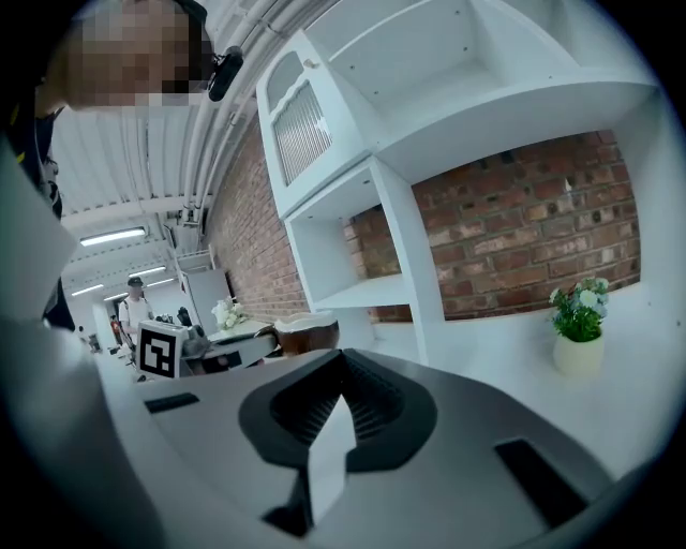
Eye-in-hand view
Of the cup seen at (304, 330) and the spot at pixel (276, 236), the camera is closer to the cup seen at (304, 330).
The range from the camera to the spot at pixel (266, 298) is 136.2 cm.
The distance from the camera to the spot at pixel (312, 135) comes out to 29.9 cm.
As far as I can tell, the spot at pixel (277, 147) is 37.7 cm from the camera.
In camera coordinates, the spot at pixel (431, 209) has a depth of 47.2 cm.
